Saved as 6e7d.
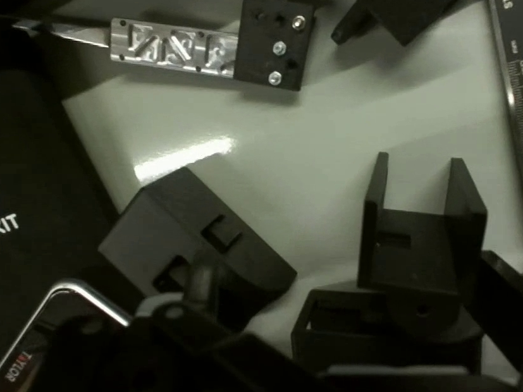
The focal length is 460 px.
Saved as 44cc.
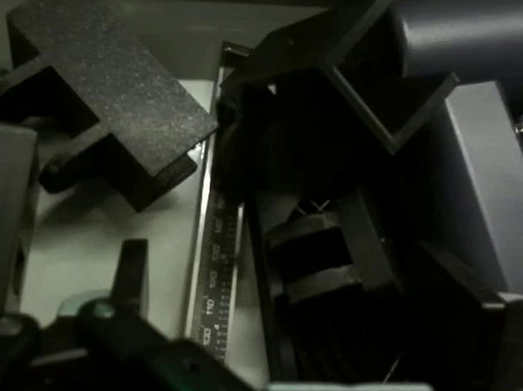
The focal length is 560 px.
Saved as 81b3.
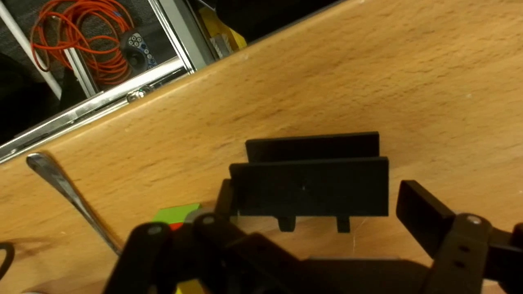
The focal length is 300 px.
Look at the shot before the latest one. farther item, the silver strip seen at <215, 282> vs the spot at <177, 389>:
The silver strip seen at <215, 282>
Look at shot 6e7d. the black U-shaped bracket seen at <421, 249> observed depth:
18.4 cm
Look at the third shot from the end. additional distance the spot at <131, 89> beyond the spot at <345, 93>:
3.2 cm
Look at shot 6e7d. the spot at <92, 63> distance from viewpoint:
24.5 cm
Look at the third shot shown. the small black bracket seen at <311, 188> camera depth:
15.6 cm
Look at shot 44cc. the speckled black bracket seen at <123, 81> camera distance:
17.5 cm
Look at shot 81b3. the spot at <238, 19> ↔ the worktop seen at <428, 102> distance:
16.7 cm
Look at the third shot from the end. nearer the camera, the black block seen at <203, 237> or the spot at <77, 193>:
The black block seen at <203, 237>
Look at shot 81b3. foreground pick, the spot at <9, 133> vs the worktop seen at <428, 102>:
The worktop seen at <428, 102>
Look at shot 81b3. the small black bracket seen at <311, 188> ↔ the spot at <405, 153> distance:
6.4 cm
